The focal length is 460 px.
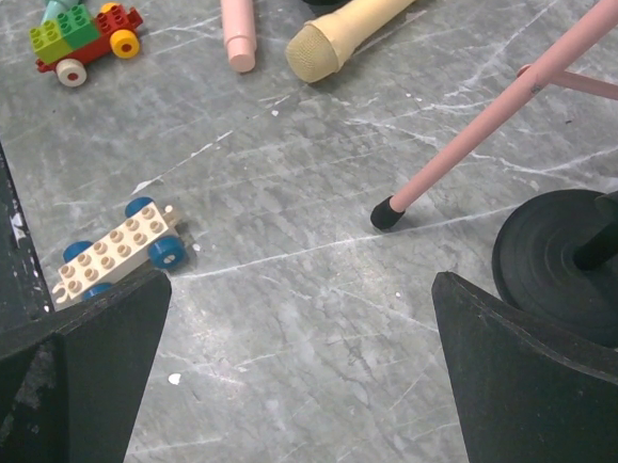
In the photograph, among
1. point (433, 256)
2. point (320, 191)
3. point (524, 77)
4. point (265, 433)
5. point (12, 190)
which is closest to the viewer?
point (524, 77)

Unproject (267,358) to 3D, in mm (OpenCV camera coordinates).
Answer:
(-31, 96, 349)

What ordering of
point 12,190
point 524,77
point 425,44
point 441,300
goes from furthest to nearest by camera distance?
point 12,190 > point 425,44 > point 524,77 > point 441,300

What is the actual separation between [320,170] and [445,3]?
0.208 metres

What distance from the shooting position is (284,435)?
327mm

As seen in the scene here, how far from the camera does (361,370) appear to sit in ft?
1.090

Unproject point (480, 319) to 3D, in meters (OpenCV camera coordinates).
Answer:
(0.040, 0.020, 0.107)

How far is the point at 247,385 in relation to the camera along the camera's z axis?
0.345 meters

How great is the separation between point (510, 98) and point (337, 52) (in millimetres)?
190

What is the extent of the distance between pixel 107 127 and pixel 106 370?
0.411 m

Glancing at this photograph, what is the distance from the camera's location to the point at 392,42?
432 mm

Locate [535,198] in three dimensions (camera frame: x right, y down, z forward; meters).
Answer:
(0.168, -0.024, 0.340)

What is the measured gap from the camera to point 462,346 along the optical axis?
12.1 cm

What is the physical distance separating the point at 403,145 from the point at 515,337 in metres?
0.317

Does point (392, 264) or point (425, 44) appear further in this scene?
point (425, 44)

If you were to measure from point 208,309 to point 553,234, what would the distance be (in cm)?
26.5

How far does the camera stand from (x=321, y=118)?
16.38 inches

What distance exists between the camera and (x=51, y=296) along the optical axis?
406mm

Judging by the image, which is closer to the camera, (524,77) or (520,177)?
(524,77)

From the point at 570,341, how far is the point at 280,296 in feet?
0.941

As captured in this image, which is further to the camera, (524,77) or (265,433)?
(265,433)

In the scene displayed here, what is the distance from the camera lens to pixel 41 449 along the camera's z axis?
85 millimetres

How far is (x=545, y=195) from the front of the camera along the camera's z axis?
0.339 meters
